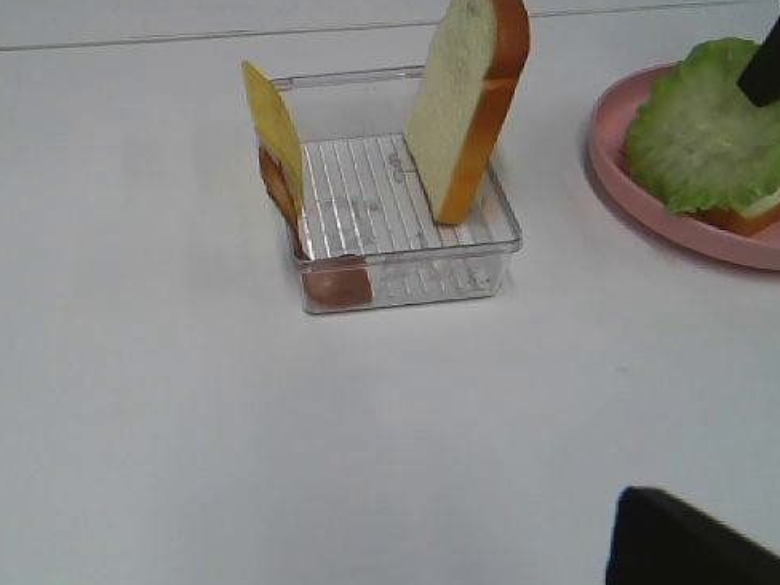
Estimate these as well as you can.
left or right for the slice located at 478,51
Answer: right
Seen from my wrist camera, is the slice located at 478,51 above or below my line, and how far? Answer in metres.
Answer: up by 0.066
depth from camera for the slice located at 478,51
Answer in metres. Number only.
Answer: 0.465
